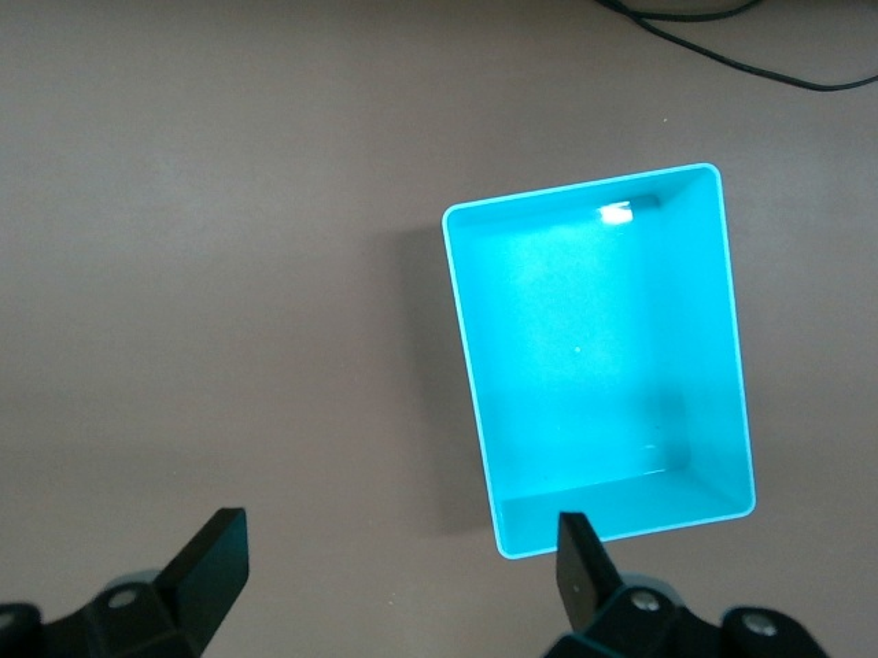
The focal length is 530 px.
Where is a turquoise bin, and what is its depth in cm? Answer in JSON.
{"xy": [596, 298], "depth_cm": 55.5}
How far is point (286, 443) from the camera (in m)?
0.56
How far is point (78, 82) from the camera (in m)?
0.52
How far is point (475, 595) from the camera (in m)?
0.59
